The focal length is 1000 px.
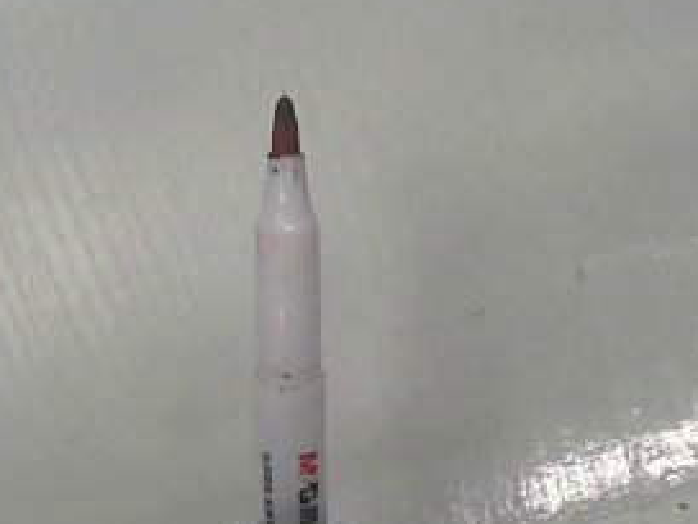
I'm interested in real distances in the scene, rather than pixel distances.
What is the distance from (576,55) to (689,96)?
22mm

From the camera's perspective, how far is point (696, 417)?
0.618ft

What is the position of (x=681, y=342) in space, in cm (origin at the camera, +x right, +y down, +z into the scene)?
(6.2, 1.5, 18.7)

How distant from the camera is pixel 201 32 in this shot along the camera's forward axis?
18.2 cm

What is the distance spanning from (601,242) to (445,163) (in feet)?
0.106

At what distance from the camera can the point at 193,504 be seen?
19.1cm

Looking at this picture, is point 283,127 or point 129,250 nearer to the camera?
point 283,127

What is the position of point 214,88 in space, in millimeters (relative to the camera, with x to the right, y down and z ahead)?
(-24, -30, 183)

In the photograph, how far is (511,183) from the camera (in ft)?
0.603

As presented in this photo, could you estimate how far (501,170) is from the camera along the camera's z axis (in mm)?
184

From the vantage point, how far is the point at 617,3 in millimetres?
180

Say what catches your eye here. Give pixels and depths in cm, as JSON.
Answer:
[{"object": "thin white red-tipped marker pen", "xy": [286, 314], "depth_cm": 12.5}]

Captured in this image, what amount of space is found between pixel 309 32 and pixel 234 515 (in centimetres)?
9.1

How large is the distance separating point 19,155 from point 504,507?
112 mm

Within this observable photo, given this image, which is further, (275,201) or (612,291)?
(612,291)

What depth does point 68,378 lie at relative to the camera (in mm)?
189

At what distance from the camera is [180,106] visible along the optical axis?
7.21 inches
